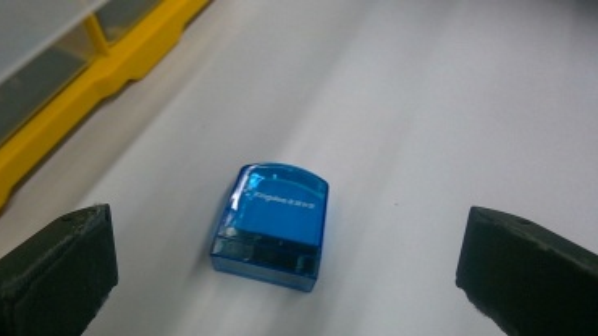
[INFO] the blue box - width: 4.9 centimetres
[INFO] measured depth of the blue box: 16.3 centimetres
